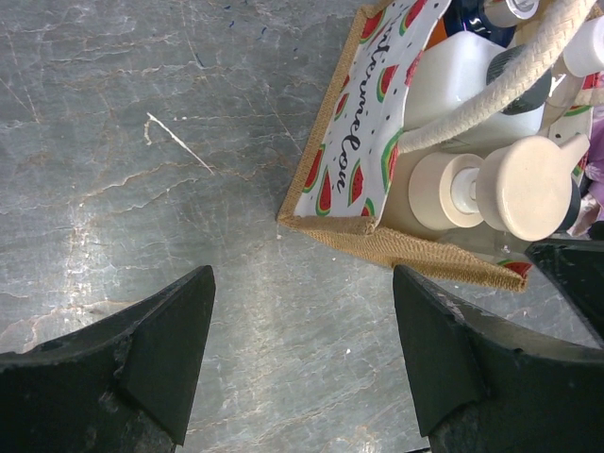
(1) From the camera, how far is point column 322, row 425, in inches?
Solution: 14.4 inches
(2) Find the distance between point column 123, row 386 and the camera. (in inches)
Solution: 3.0 inches
(3) Is it point column 565, row 123 or point column 584, row 61 that's farther from the camera?
Solution: point column 565, row 123
